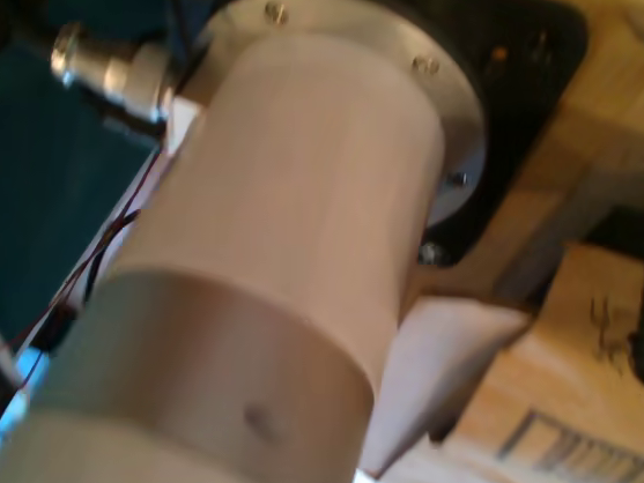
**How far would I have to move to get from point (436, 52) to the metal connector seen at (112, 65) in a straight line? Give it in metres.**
0.113 metres

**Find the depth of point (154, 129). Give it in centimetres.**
28.2 centimetres

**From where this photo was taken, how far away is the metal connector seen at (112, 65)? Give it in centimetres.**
24.9 centimetres

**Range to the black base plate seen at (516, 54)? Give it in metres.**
0.235 metres

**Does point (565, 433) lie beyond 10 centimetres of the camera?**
yes

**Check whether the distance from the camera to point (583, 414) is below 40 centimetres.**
yes

